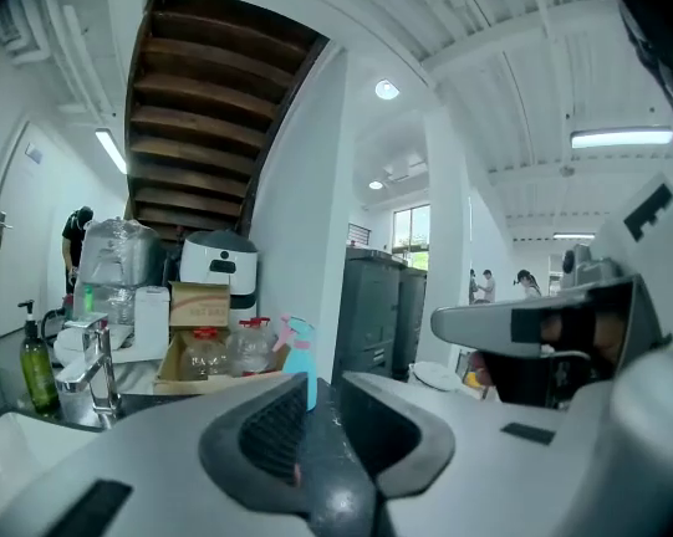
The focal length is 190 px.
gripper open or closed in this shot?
It looks open, with a gap between the two dark jaw pieces.
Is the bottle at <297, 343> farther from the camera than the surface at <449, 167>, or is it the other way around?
the surface at <449, 167>
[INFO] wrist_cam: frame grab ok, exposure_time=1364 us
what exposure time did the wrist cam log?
The wrist cam logged an exposure time of 1364 us.
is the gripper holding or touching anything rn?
I can't tell for sure, as a dark rounded bar sits right between the jaws and may be part of the gripper.
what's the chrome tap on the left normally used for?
running water into the sink
